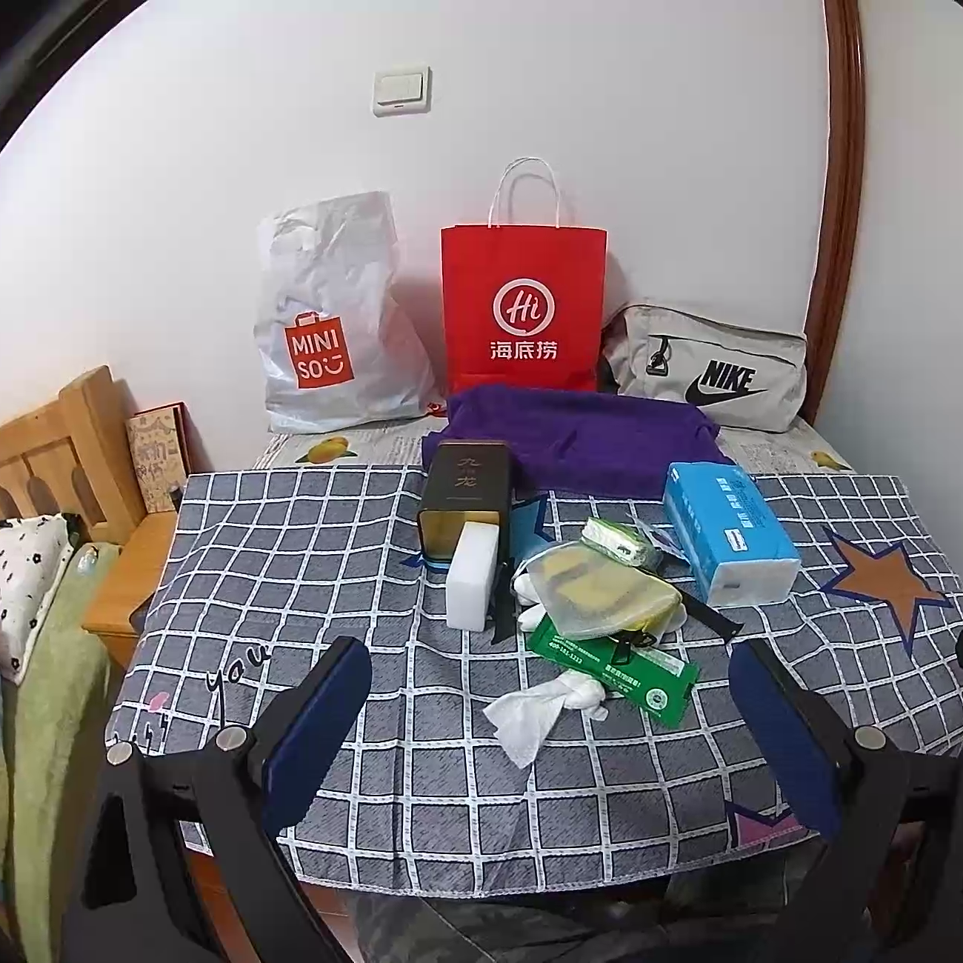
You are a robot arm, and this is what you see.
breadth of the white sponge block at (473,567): 3 cm.
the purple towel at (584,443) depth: 59 cm.
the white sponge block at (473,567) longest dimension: 9 cm.
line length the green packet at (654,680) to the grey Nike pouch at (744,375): 52 cm.
